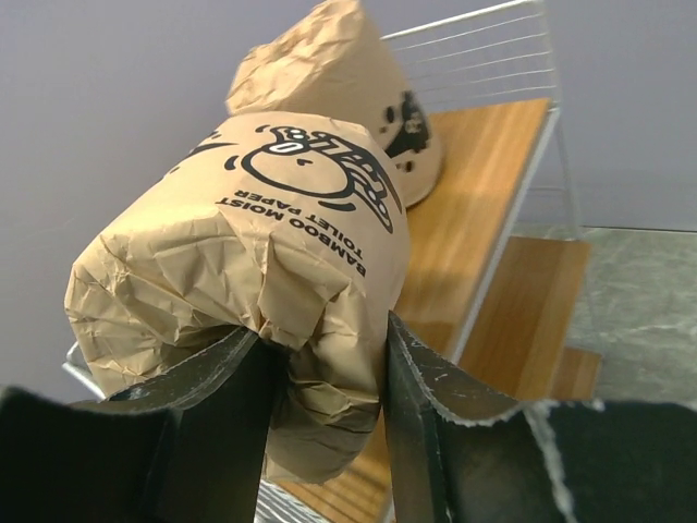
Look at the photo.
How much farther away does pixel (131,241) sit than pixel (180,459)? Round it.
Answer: Around 0.04 m.
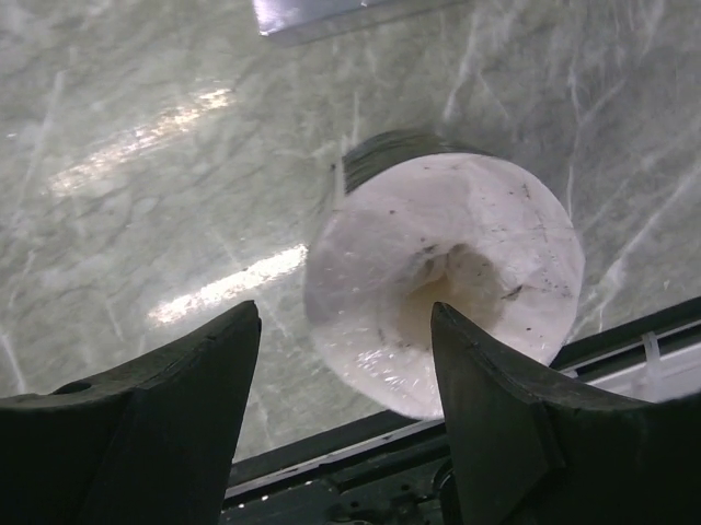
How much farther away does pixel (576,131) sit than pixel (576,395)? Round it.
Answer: Around 0.16 m.
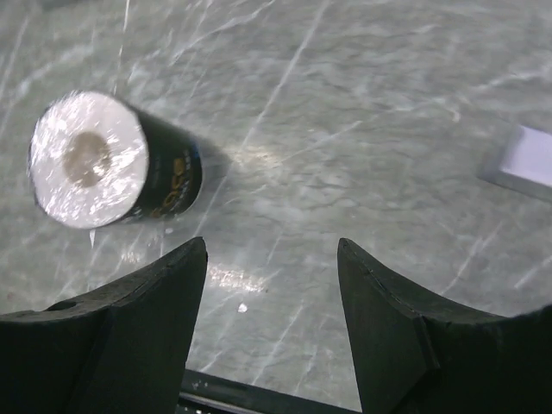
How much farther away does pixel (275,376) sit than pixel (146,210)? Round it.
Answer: Around 0.06 m.
